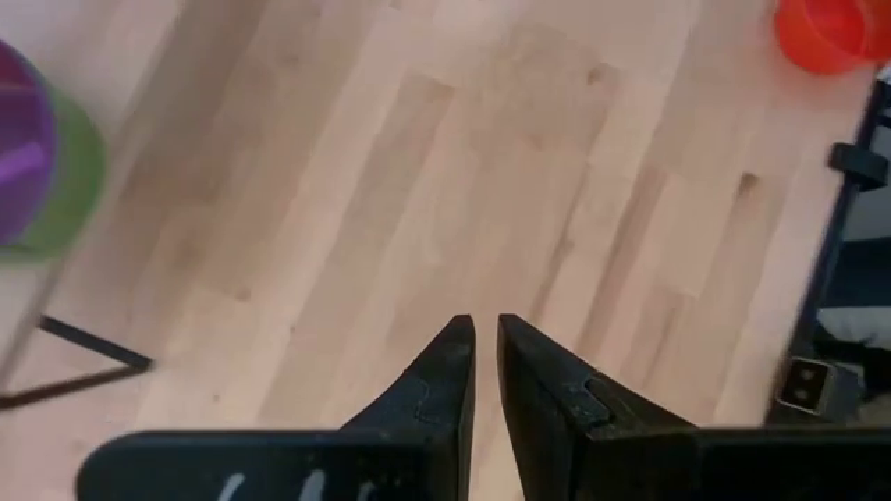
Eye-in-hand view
Query: fingertip offset to the purple bowl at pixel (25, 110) in gripper frame, in inches? A rough figure will do.
Result: Left: 8 inches, up: 2 inches and forward: 5 inches
